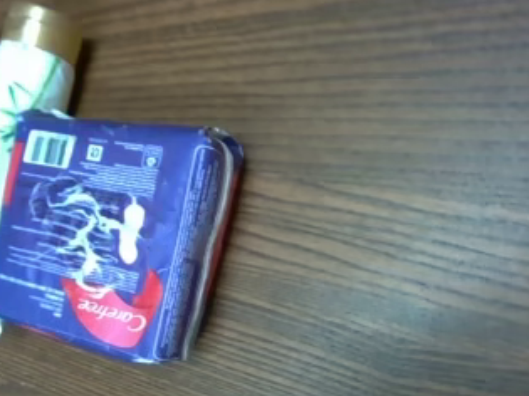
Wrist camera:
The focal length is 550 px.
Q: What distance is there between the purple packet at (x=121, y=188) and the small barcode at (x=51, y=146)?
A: Around 2 inches.
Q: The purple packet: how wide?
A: 5 inches wide.
